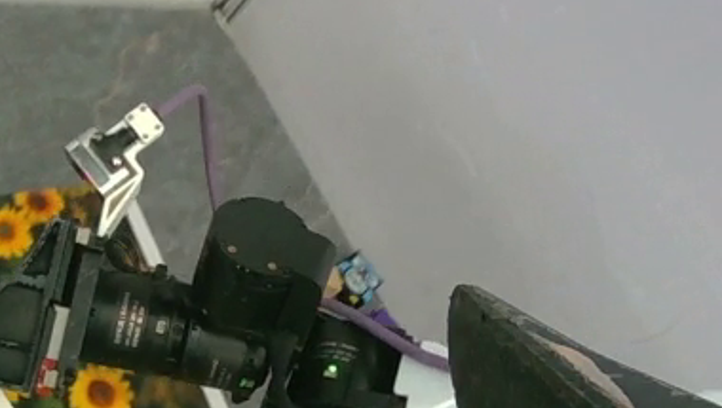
From the camera's point of view, which is nearer: the spot at pixel (59, 160) or the spot at pixel (293, 285)?
Answer:
In the comparison between the spot at pixel (59, 160) and the spot at pixel (293, 285), the closer to the camera is the spot at pixel (293, 285).
Which of these is closer to the viewer: the spot at pixel (327, 312) or the spot at pixel (33, 219)?
Answer:
From the camera's viewpoint, the closer of the spot at pixel (327, 312) and the spot at pixel (33, 219) is the spot at pixel (327, 312).
Would you say the spot at pixel (493, 403) is behind the spot at pixel (75, 329), depth-wise, from the camera's view?
Answer:
No.
How far back from the lens is the spot at pixel (665, 278)? Round it.
Answer:
The spot at pixel (665, 278) is at a depth of 84 cm.
Q: distance between the spot at pixel (493, 403) and the spot at pixel (59, 160)? Round it.
Answer:
The real-world distance between the spot at pixel (493, 403) and the spot at pixel (59, 160) is approximately 71 cm.
In the actual world, the spot at pixel (75, 329) is how far from the spot at pixel (33, 219)? Round it.
Answer:
The straight-line distance between the spot at pixel (75, 329) and the spot at pixel (33, 219) is 31 cm.
